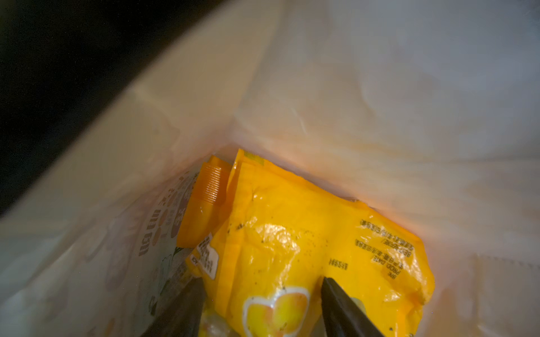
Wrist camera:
depth reading for the glossy orange-yellow snack packet at (x=306, y=233) ... 10.3cm.
lateral and vertical TCP move to the glossy orange-yellow snack packet at (x=306, y=233) ... Right: 2.6cm and up: 1.7cm.
